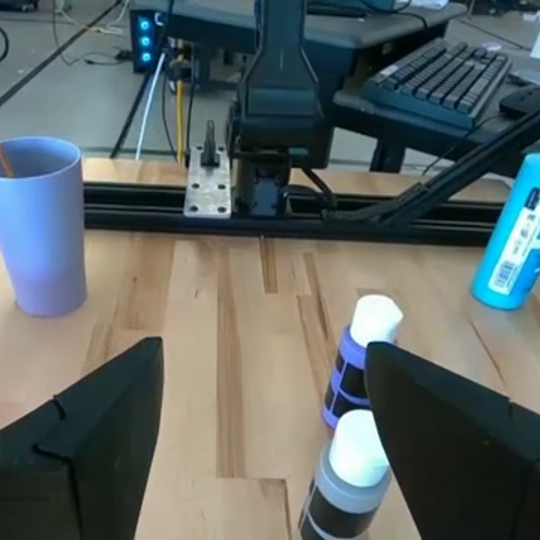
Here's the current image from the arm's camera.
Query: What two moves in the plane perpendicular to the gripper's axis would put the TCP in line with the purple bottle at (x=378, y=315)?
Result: The gripper should go 0.079 meters right and 0.062 meters down.
